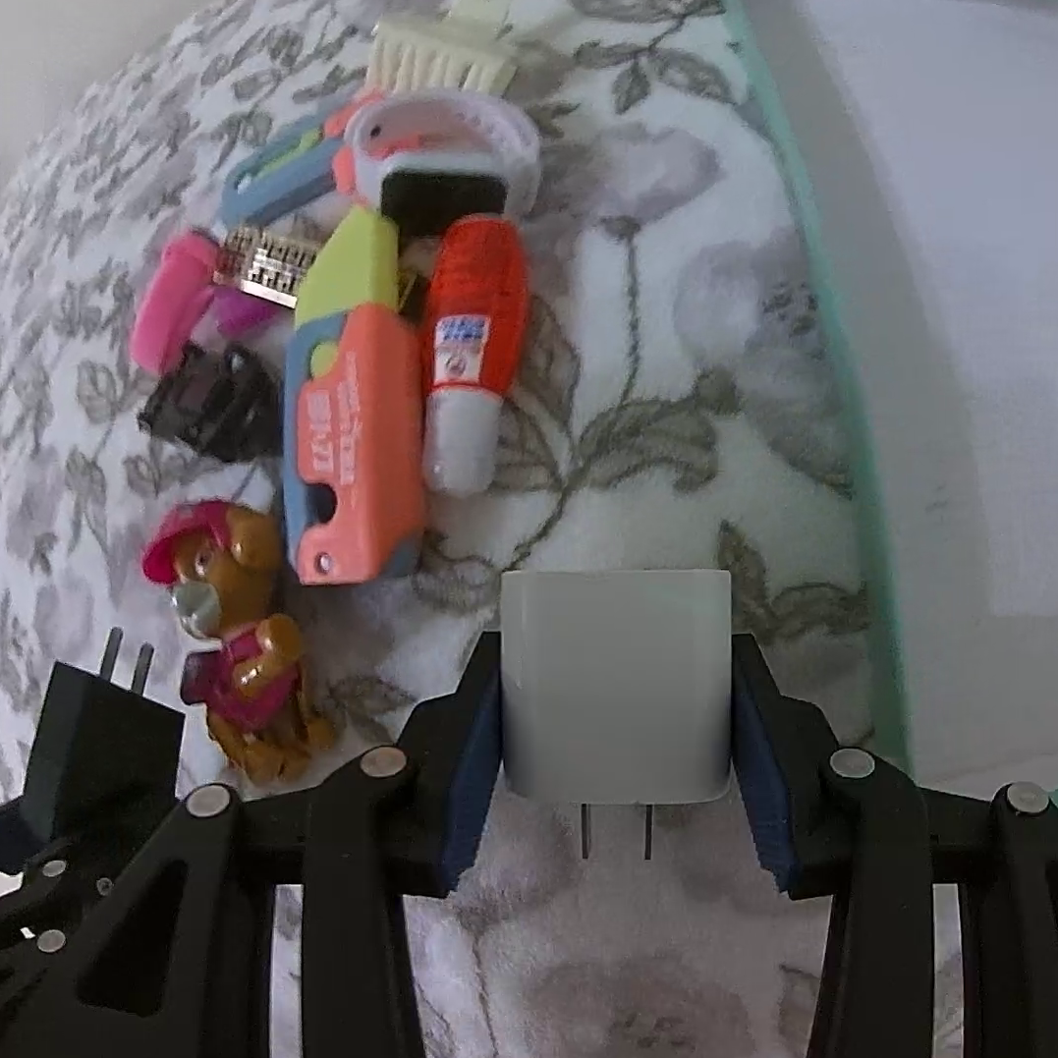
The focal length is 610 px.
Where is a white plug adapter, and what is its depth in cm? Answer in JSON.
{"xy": [615, 673], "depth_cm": 9.8}
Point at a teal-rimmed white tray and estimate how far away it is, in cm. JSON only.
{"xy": [836, 349], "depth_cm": 13.9}
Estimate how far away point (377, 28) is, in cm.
15.3
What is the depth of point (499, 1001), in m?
0.118
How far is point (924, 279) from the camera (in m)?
0.141
